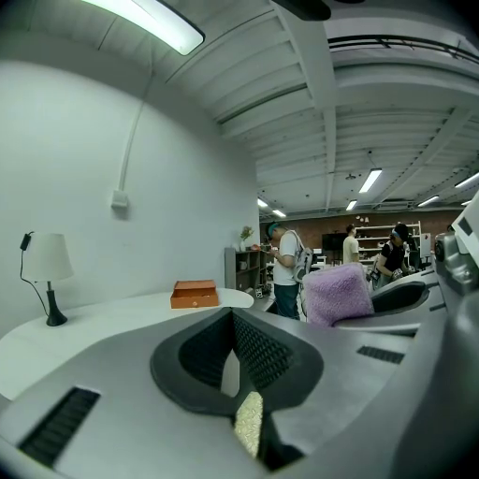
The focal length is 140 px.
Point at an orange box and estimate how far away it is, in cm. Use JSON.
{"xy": [188, 293], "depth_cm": 78.8}
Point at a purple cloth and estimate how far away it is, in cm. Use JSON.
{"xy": [338, 293], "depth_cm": 10.0}
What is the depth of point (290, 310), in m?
1.43
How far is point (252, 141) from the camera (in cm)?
192.0
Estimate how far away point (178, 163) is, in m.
1.05
